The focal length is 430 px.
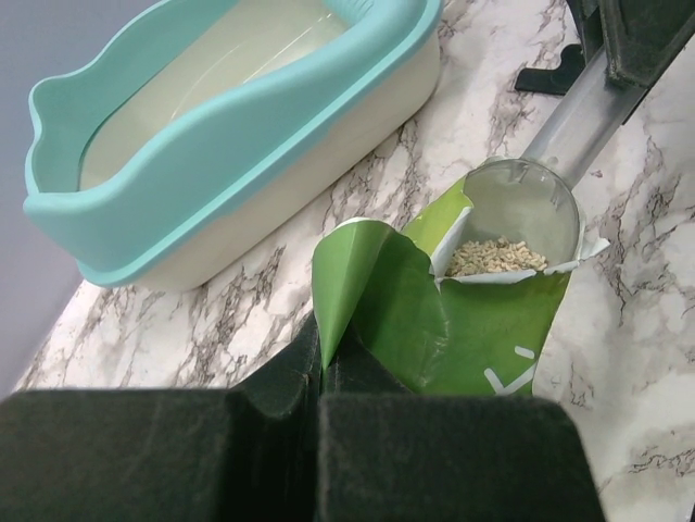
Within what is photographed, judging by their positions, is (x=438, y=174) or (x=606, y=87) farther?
(x=438, y=174)

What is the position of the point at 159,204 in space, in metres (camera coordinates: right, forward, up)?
(-0.172, 0.381, 0.055)

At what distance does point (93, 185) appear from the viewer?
0.560 m

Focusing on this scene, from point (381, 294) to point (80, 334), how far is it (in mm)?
578

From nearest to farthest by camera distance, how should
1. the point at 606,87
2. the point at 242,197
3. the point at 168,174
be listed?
1. the point at 606,87
2. the point at 168,174
3. the point at 242,197

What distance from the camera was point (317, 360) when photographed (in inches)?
3.88

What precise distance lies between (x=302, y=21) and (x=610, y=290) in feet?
1.733

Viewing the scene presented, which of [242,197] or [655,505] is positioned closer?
[655,505]

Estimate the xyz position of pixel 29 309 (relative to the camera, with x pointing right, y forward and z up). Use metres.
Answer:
(-0.447, 0.586, -0.060)

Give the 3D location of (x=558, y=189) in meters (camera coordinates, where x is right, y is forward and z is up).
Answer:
(0.084, 0.171, 0.031)

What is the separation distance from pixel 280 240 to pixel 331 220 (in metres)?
0.064

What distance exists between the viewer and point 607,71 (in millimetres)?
168

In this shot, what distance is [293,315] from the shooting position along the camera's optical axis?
16.46 inches

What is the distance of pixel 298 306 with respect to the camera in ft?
1.382

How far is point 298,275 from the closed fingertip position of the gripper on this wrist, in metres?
0.292

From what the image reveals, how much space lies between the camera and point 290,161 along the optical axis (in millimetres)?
386

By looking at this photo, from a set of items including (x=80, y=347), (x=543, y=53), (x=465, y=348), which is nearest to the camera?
(x=465, y=348)

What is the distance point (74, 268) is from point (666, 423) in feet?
2.311

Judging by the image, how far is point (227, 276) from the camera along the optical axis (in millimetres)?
483

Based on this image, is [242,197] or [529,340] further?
[242,197]

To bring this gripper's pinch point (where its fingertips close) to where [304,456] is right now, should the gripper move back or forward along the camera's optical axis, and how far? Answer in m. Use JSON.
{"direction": "back", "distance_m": 0.092}

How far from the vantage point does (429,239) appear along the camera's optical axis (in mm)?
167

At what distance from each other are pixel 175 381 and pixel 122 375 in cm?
9.1

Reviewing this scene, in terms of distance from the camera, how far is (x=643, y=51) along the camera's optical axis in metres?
0.157

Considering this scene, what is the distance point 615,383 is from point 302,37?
0.573 m

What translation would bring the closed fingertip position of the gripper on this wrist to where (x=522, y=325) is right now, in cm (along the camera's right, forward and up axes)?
(6.8, 0.3, -0.3)

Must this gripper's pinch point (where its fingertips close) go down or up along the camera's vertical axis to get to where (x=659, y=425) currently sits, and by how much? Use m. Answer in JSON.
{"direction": "down", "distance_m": 0.079}
